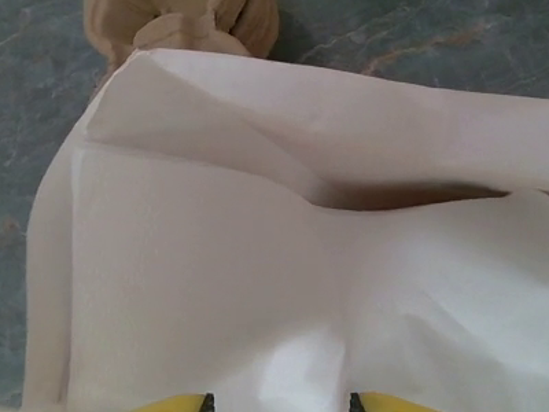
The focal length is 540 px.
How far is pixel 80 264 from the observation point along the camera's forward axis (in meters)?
0.101

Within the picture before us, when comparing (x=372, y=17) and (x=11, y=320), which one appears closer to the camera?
(x=372, y=17)

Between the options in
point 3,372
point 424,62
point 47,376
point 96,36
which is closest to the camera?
point 47,376

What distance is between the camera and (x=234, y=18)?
29.9cm

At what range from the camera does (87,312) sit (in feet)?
0.336

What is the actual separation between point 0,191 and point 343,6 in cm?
32.2

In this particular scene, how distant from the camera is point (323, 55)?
1.232ft

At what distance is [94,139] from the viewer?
0.103 metres

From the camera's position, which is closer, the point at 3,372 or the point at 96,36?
the point at 96,36

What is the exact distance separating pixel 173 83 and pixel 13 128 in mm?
428

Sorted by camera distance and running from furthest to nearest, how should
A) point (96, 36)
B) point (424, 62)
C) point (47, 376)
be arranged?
point (424, 62) > point (96, 36) > point (47, 376)

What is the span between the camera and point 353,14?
37.3 cm

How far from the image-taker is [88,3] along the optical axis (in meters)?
0.333

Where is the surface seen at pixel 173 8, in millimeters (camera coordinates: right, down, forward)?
(-67, -131, 358)

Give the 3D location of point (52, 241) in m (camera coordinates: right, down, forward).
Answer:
(-0.041, 0.007, 0.100)

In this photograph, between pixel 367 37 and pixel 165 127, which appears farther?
pixel 367 37

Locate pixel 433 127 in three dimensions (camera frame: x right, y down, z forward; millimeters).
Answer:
(27, -13, 90)

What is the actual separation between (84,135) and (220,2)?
0.210 metres

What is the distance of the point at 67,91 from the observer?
455 millimetres

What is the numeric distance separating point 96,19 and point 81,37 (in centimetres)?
15.1

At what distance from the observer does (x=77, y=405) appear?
0.329 ft

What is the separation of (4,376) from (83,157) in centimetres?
39.3

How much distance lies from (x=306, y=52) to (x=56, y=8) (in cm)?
24.7
